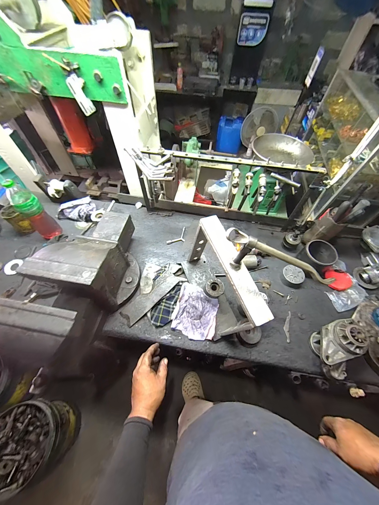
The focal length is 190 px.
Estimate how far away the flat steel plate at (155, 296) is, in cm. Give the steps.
Edges: (127, 324), (182, 277)
Physical span ≈ 26.6 cm
Apparent span = √((182 - 127)² + (324 - 277)²) = 72 px
Depth = focal length × physical span / apparent span = 190 × 26.6 / 72 = 70.2 cm
